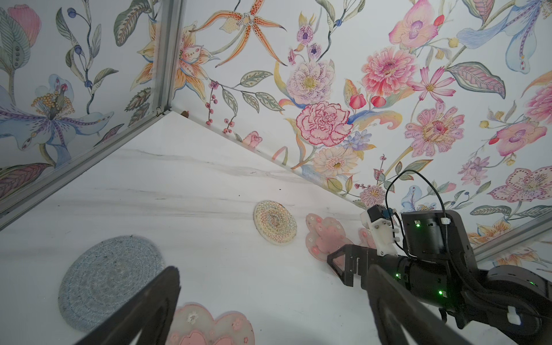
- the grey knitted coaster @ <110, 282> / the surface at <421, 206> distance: 85.1 cm
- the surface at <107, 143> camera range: 43.7 cm
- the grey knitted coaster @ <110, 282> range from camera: 24.5 cm
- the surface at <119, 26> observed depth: 35.2 cm
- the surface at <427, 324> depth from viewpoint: 6.1 cm
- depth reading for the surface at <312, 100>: 53.7 cm
